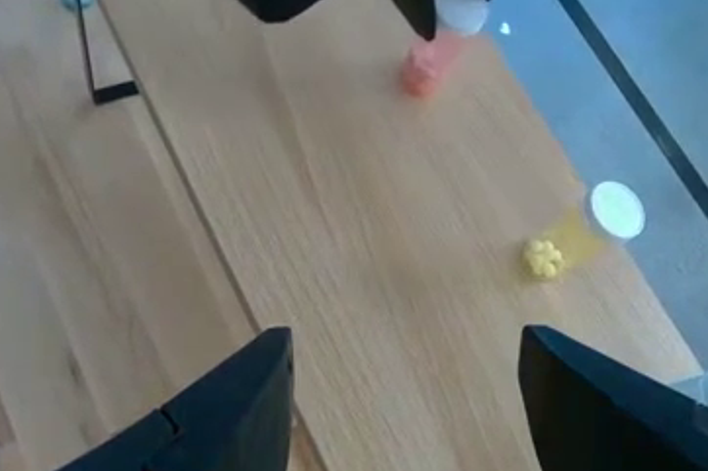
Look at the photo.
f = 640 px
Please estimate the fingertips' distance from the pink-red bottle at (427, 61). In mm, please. 240
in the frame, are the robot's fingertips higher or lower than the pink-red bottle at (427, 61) lower
